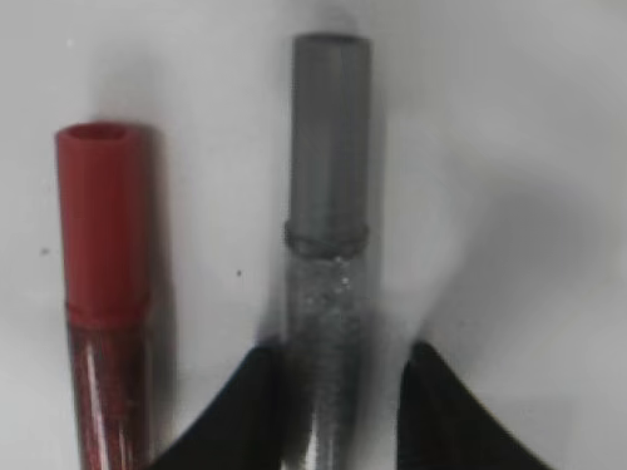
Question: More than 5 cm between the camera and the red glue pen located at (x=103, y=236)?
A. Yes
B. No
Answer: A.

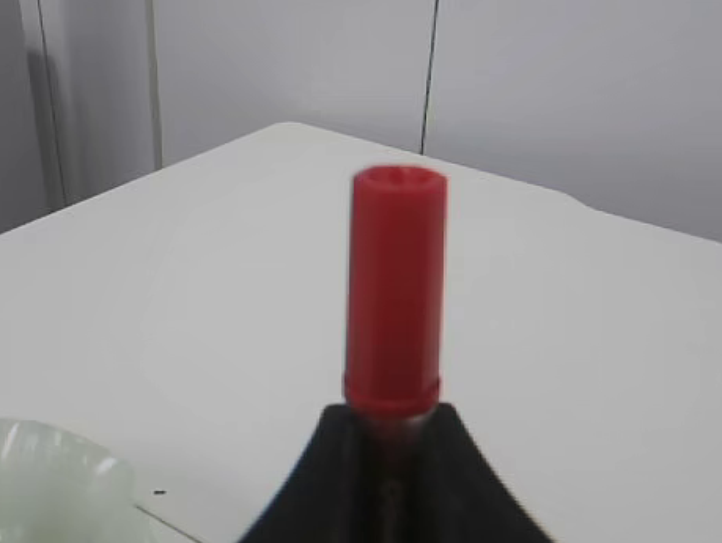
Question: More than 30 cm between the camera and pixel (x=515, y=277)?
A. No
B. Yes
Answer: B.

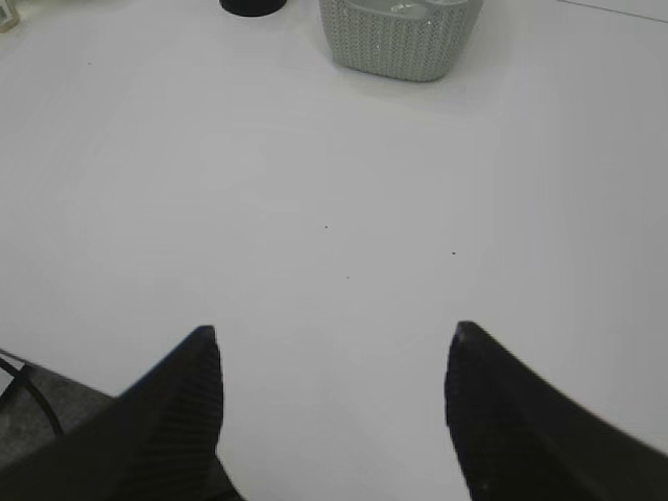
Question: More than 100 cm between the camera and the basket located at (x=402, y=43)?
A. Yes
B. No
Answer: B.

